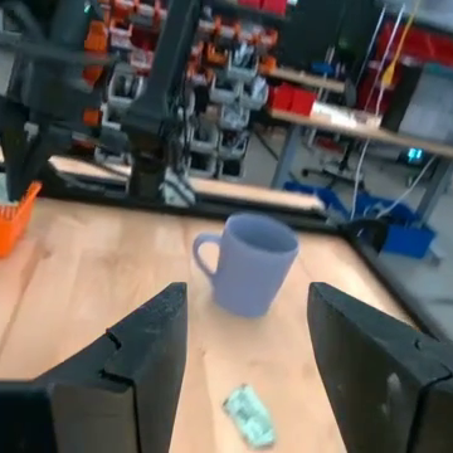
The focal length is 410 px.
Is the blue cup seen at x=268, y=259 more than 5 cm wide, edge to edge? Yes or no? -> Yes
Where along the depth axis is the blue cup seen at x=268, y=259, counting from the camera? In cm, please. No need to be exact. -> 43 cm or so.
